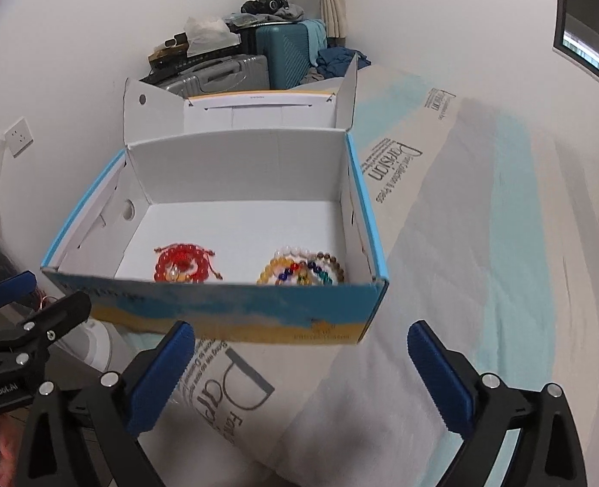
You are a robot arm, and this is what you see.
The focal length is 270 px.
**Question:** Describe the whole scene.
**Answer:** An open cardboard box with beaded bracelets inside is held over a bed with a striped, printed cover. Suitcases and other belongings are piled up in the background against white walls. Dark gripper fingers with blue pads reach in from the bottom of the view.

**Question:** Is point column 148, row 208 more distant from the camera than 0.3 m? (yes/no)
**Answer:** Yes.

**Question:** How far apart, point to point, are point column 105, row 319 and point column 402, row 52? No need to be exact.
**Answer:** 1.36 m.

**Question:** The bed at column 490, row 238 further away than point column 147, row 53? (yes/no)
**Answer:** No.

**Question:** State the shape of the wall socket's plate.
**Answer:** Roughly square

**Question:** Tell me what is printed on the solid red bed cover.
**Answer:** The cover isn't solid red; it has grey, beige and pale blue stripes with dark lettering.

